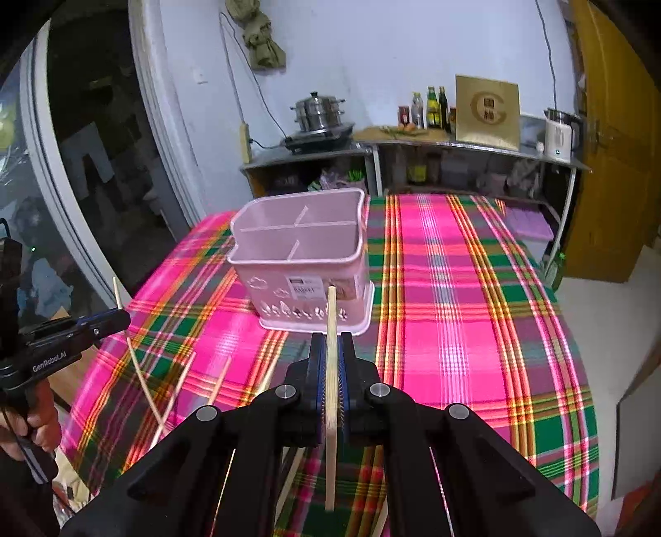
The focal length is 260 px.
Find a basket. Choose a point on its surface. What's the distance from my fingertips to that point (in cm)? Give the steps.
Where the fingertips would meet: pixel (330, 347), depth: about 12.9 cm
Basket: pixel (299, 245), depth: about 28.2 cm
Ahead = object depth - fingertip depth = 28.2 - 12.9 = 15.3 cm
Right of the fingertips: about -3.4 cm
Down from the fingertips: about -7.2 cm
Straight-line distance = sqrt(ahead^2 + right^2 + down^2) = sqrt(15.3^2 + (-3.4)^2 + (-7.2)^2) = 17.2 cm
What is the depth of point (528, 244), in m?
1.00
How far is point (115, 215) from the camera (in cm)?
195.7
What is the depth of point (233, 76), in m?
1.01
